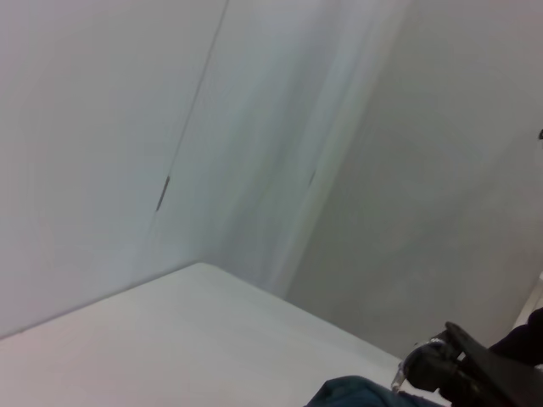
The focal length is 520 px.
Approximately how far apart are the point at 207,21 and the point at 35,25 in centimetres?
21.1

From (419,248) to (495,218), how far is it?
0.721 ft

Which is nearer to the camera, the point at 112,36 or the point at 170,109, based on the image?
the point at 112,36

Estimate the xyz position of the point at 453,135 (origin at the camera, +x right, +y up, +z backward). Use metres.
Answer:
(0.521, 0.197, -1.447)

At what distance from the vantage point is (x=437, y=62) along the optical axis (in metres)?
1.438

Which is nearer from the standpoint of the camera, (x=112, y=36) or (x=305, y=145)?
(x=112, y=36)

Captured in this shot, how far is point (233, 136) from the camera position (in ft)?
2.269

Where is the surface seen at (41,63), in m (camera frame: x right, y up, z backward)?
(-0.149, 0.095, -0.346)

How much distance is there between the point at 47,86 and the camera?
36.0 centimetres

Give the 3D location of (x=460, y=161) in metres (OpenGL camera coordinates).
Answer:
(0.541, 0.124, -1.451)

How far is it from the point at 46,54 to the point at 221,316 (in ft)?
1.279

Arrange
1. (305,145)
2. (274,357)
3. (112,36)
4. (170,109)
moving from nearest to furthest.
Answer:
(112,36) → (170,109) → (274,357) → (305,145)

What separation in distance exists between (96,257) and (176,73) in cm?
19.7

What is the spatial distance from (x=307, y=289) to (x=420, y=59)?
0.752m

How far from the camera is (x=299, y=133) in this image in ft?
3.192

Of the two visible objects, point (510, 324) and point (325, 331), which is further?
point (510, 324)

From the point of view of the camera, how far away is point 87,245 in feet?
1.612

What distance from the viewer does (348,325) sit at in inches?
62.72

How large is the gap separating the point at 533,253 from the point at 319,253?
1.942ft

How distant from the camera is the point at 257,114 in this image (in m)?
0.735

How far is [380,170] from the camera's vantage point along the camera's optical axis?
1.511 metres

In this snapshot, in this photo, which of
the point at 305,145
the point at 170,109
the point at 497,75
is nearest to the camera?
the point at 170,109

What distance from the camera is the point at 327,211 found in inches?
61.61
